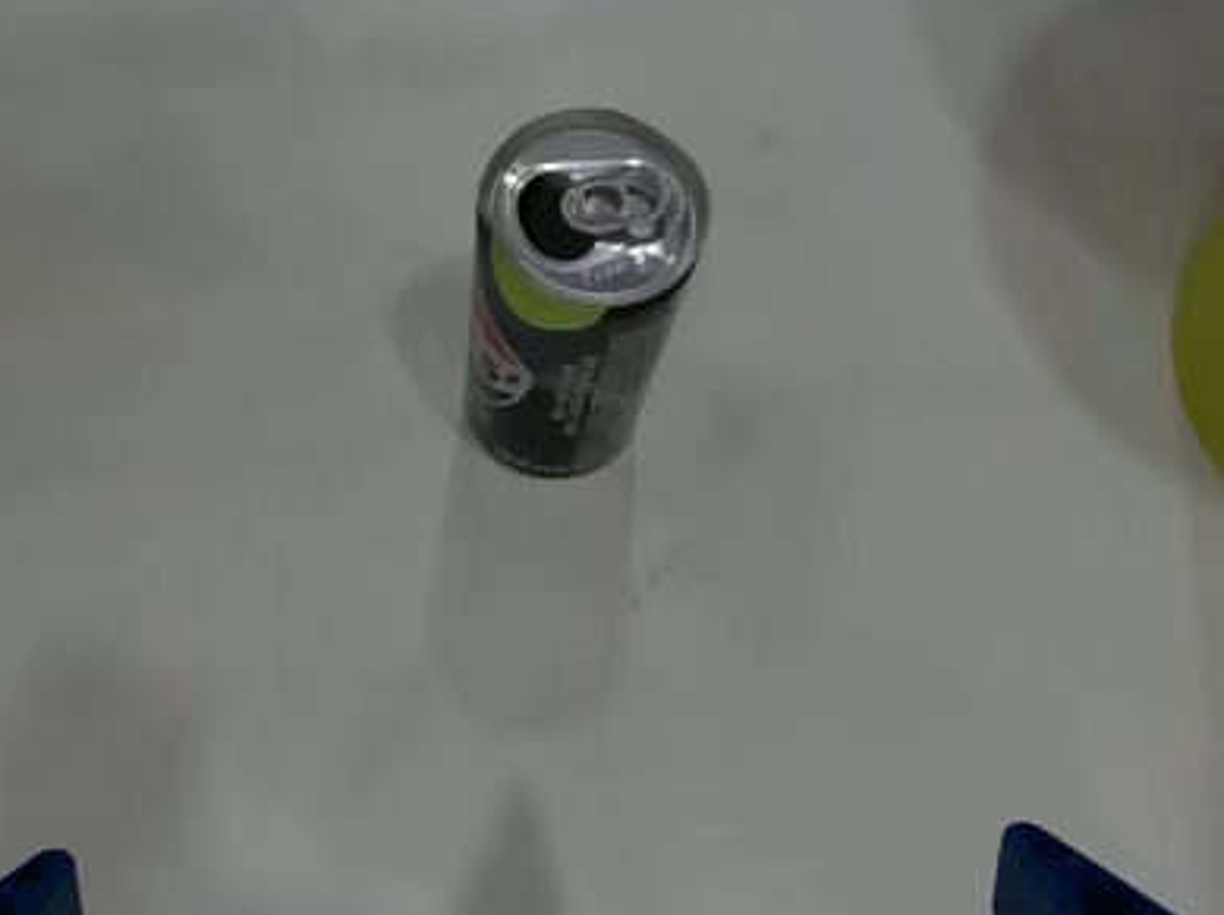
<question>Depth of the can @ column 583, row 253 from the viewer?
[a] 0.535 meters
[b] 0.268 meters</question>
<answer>b</answer>
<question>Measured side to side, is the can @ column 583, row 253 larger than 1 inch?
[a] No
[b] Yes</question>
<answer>b</answer>
